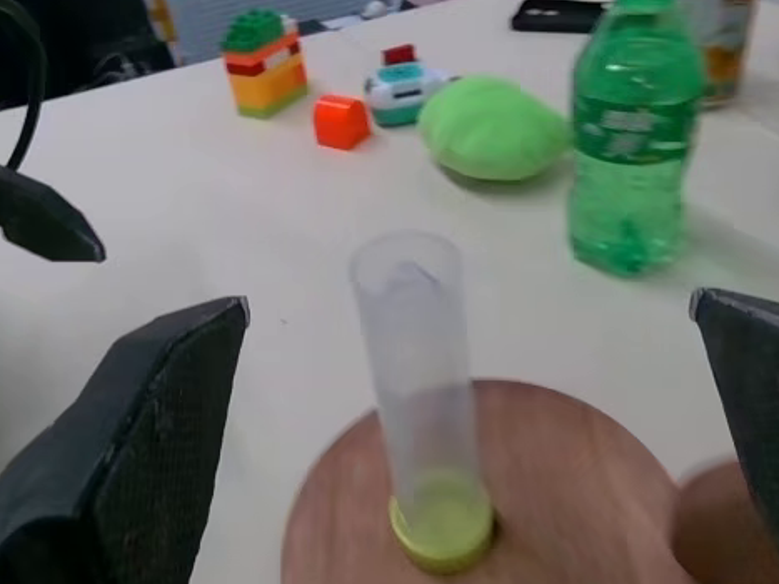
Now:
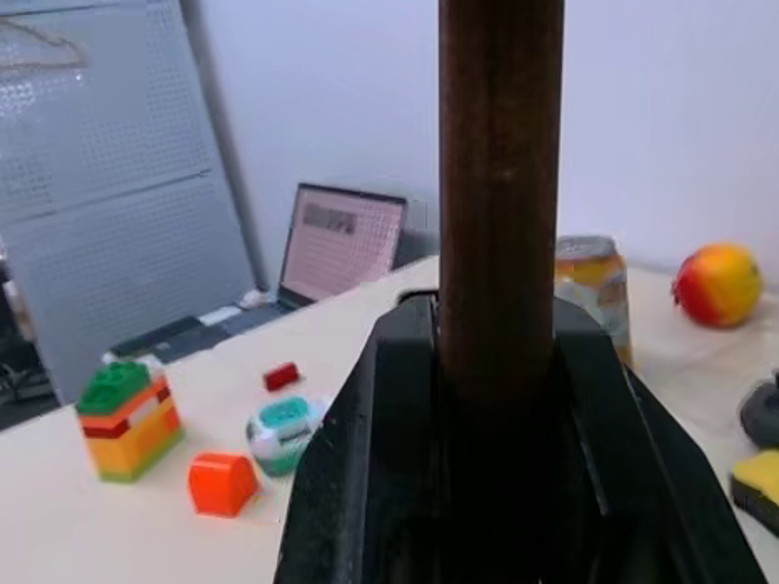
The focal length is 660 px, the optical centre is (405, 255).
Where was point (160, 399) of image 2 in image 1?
[291, 52]
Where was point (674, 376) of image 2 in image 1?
[777, 97]
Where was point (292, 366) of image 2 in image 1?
[410, 48]
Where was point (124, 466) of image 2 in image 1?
[259, 103]
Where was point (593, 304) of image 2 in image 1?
[715, 3]
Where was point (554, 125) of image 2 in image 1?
out of view
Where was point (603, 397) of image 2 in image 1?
on the gripper
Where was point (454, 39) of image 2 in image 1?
moved
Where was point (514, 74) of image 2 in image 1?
moved
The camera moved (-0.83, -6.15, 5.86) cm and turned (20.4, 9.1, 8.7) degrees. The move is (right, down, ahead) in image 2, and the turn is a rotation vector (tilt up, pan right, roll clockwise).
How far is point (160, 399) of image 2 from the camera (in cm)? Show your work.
In image 1: (291, 52)
Lens distortion: small
Corrected for the turn = (291, 52) rotated by (-20.4, -9.1, -8.7) degrees = (173, 317)
Parallax in y = 317 − 399 = -82 px
Pixels from centre = 317 − 255 = 62 px
Depth = (focal length × move down − pixels from centre × move ahead) ÷ parallax = (660 × (-6.15) − 62 × 5.86) ÷ (-82) = (-4059 − 363.32) ÷ (-82) = -4422.32 ÷ (-82) = 53.9 cm
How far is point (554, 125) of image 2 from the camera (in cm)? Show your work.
In image 1: out of view, so can't triangulate
Estimated depth ≈ 6.8 cm
